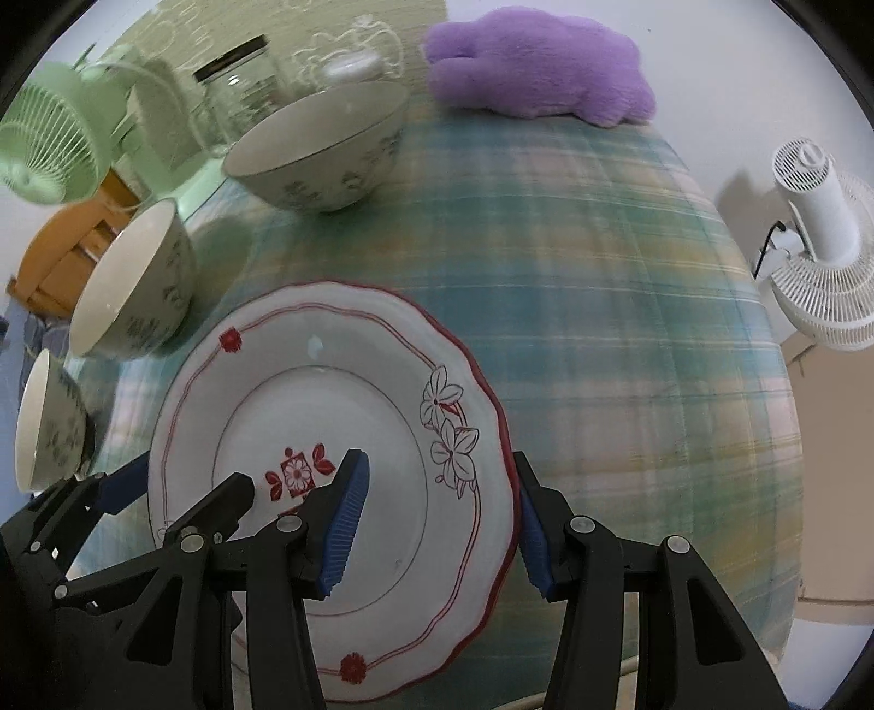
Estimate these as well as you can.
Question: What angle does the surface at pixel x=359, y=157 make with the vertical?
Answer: about 16°

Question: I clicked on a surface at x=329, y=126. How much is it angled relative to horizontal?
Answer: about 51°

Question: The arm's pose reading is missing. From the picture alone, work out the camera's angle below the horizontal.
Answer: about 64°

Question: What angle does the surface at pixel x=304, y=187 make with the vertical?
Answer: about 17°

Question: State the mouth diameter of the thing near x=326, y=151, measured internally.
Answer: about 11.1cm

